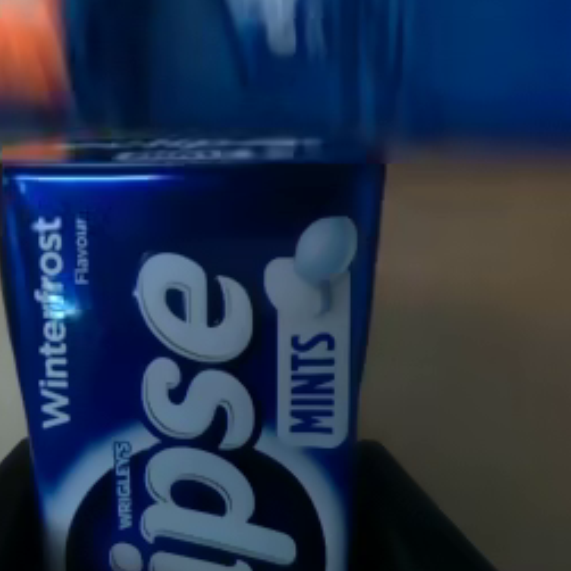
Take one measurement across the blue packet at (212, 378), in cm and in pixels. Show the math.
Actual size: about 2.9 cm
Endpoints: (19, 378), (358, 378)
Size in the image = 358 - 19 = 339 px
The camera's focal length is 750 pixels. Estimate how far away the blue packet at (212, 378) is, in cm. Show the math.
Distance from the camera = focal length * actual size / size in the image = 750 * 2.9 / 339 = 6.4 cm
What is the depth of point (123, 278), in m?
0.06
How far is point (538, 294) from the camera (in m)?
0.24
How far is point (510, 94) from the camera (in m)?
0.24
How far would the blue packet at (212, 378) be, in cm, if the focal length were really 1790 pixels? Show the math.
Distance from the camera = focal length * actual size / size in the image = 1790 * 2.9 / 339 = 15.3 cm
